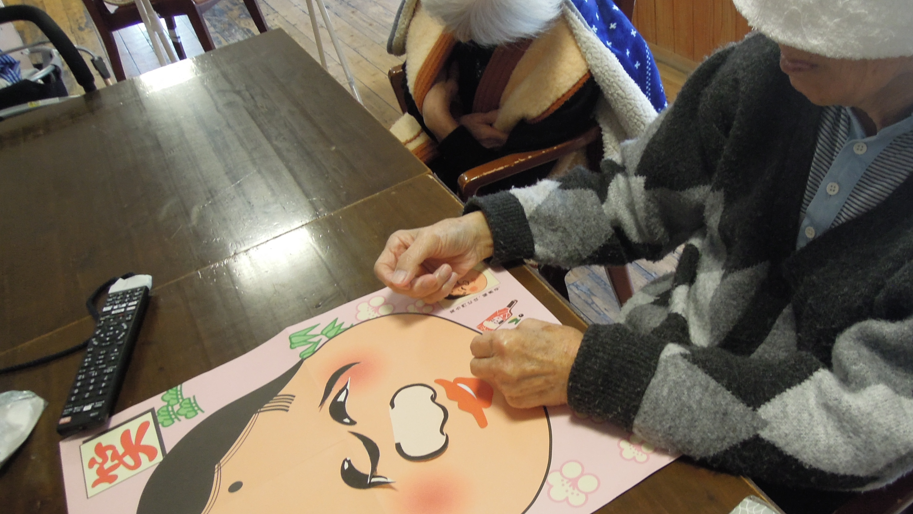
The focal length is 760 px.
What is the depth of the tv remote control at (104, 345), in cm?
87.9
